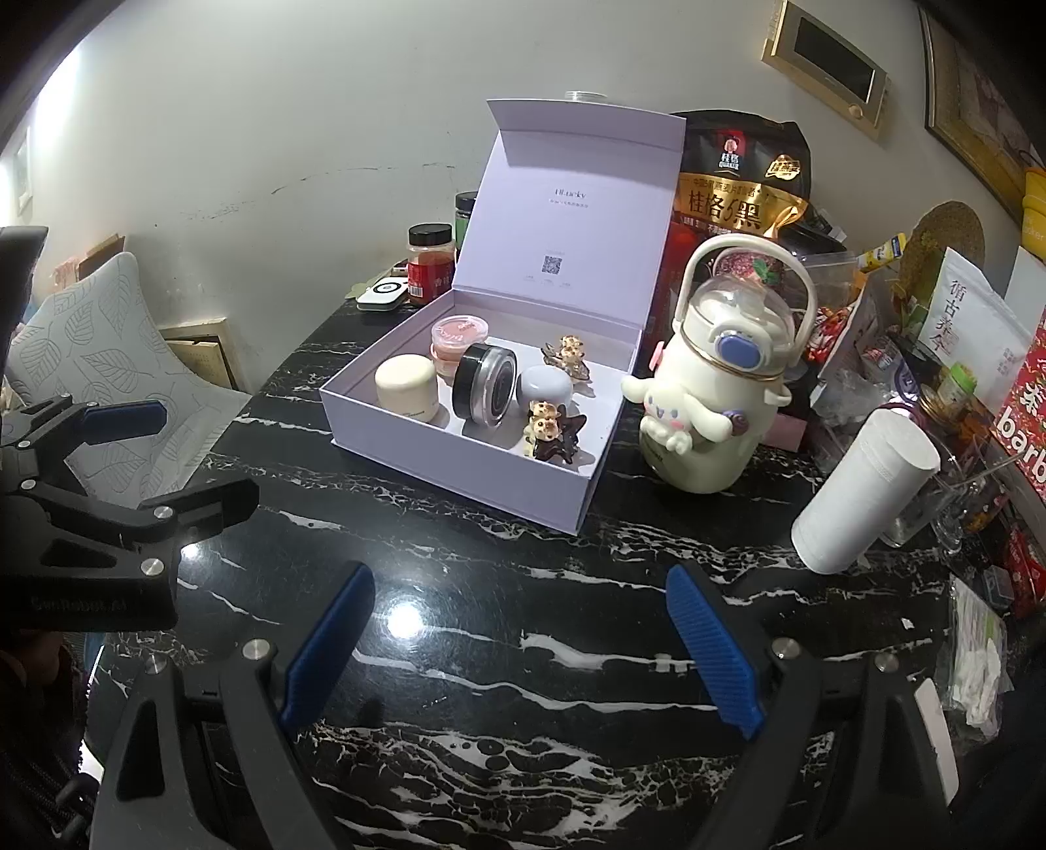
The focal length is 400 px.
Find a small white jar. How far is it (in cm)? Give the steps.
Position in the image: (404, 382)
Edges: (377, 391), (437, 386)
Span in pixels = √((437 − 377)² + (391 − 386)²) = 60 px
Physical span ≈ 5.1 cm
Depth = focal length × physical span ÷ span in pixels = 400 × 5.1 ÷ 60 = 34.0 cm
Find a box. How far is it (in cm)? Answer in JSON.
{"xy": [568, 225], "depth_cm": 38.4}
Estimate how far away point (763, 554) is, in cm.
26.8
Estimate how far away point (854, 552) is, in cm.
22.9
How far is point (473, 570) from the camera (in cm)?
25.6
